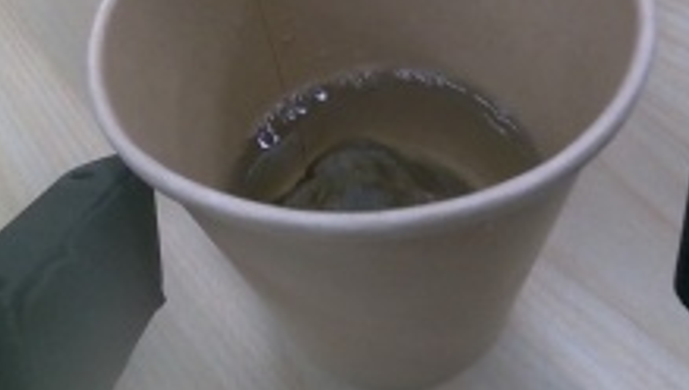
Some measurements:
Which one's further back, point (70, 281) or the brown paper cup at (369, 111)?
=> The brown paper cup at (369, 111) is farther.
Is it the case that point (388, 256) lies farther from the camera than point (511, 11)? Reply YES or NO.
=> NO
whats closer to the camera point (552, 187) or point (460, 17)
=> Point (552, 187), it seems.
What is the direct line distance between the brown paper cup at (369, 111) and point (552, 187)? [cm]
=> It comes to 7.3 centimetres.
